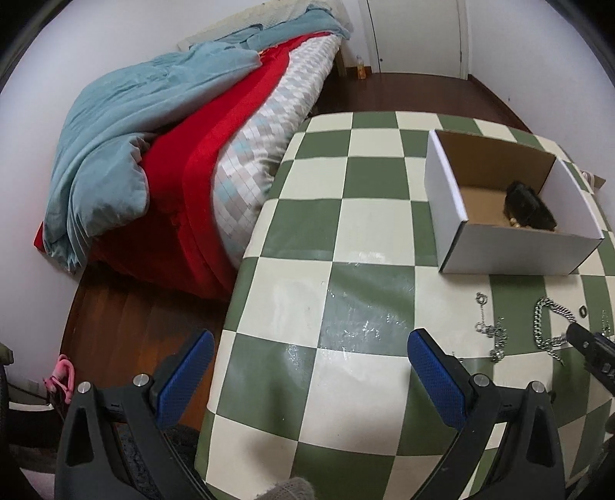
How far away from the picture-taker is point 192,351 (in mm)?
85

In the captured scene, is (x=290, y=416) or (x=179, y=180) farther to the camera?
(x=179, y=180)

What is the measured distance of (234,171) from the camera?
1.031 feet

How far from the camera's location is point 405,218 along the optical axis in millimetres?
223

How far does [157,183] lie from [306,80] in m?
0.522

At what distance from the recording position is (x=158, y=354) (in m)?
0.701

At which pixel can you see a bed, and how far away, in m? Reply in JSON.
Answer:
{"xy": [173, 134], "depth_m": 0.386}

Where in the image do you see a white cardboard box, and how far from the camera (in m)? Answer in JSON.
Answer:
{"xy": [511, 252], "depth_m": 0.137}

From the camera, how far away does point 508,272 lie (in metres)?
0.161

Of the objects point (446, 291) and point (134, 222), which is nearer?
point (446, 291)

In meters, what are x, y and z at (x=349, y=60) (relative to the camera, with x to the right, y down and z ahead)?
(0.358, -1.773, 1.503)

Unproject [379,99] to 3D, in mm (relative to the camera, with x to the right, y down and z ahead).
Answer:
(469, -1072, 1256)

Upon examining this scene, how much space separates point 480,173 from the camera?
0.202 meters

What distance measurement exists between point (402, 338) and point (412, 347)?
68mm

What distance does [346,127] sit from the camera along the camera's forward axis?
33.4 cm

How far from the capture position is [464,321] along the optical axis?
0.159 meters

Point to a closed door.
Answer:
(418, 34)

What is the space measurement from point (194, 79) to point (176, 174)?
41.1cm

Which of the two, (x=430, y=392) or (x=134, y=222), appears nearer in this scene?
(x=430, y=392)
